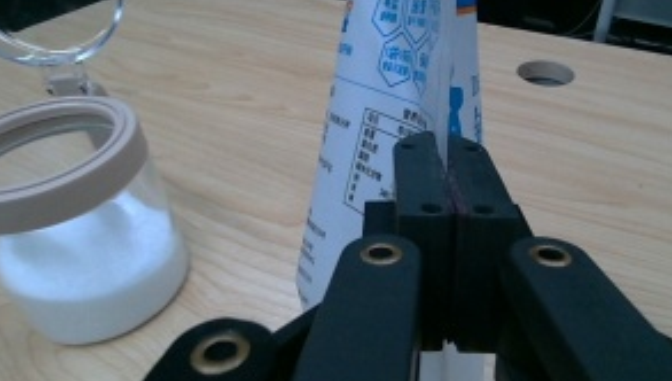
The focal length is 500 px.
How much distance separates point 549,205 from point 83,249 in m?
0.24

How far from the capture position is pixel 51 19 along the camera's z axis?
249 millimetres

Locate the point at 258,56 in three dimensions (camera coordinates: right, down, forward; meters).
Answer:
(-0.075, -0.131, 0.489)

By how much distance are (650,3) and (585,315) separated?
1683 millimetres

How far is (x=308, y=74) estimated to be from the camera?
0.45 meters

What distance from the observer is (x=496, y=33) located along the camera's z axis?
48.7cm

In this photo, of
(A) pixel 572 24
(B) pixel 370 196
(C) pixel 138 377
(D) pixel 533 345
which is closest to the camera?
(D) pixel 533 345

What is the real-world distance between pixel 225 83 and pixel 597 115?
0.31 m

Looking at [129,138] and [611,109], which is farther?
[611,109]

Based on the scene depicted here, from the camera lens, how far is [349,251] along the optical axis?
7.4 cm

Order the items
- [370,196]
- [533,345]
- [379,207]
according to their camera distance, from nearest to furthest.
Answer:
[533,345]
[379,207]
[370,196]

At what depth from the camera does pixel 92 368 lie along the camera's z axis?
0.802ft

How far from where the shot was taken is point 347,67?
0.450 feet

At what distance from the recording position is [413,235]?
8.0 centimetres

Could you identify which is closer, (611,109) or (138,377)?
(138,377)

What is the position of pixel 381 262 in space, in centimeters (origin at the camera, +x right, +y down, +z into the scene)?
(0.7, 1.0, 7.2)

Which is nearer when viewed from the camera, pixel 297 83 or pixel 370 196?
pixel 370 196

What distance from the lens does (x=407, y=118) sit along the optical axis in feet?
0.41

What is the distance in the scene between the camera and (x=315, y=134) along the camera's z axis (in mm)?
374

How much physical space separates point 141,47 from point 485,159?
507 mm

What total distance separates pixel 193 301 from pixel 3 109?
303 millimetres

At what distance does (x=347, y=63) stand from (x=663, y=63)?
16.03 inches

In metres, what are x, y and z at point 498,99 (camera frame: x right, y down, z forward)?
(0.132, -0.073, 0.389)
